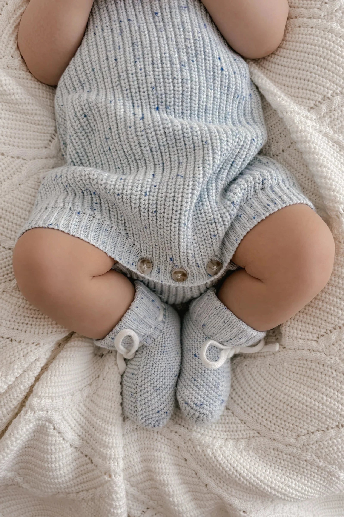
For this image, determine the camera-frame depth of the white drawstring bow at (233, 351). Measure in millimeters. about 503 millimetres
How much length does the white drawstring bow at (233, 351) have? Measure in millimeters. about 68 millimetres
